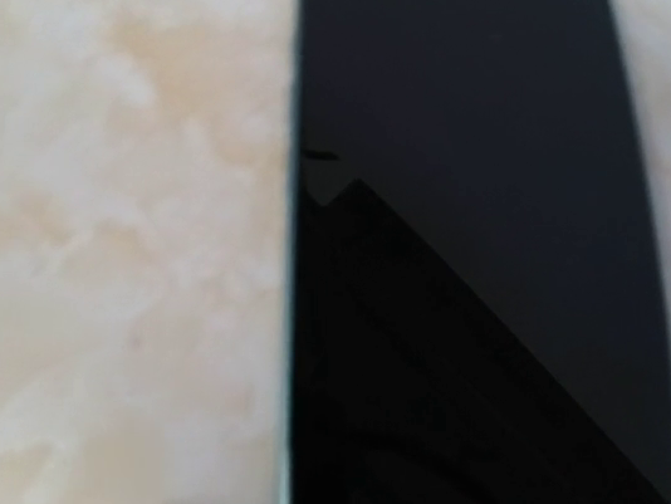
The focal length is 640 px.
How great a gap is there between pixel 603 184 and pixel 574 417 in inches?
1.90

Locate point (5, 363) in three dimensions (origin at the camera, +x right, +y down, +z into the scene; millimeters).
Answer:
(-60, 20, 108)

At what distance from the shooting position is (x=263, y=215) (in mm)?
121

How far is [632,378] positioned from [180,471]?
0.09m

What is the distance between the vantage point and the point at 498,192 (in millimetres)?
123

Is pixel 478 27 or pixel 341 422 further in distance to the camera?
pixel 478 27

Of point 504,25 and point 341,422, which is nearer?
point 341,422

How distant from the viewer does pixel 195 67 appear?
0.427 feet

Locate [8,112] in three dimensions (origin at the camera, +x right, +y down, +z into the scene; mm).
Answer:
(-69, -29, 124)

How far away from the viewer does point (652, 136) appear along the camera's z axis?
0.13 m

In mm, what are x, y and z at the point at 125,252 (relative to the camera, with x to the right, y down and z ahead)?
(-39, 0, 117)

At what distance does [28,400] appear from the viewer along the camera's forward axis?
0.11 metres

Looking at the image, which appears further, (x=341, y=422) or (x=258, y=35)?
(x=258, y=35)

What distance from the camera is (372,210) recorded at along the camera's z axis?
121 millimetres

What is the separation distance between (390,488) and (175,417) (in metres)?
0.04

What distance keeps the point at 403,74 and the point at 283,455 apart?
0.258ft

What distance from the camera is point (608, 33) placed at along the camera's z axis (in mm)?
140

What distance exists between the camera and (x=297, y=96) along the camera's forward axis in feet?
0.42

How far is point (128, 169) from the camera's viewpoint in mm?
122

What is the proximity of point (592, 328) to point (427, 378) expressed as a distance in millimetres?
34

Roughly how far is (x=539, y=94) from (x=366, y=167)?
42mm
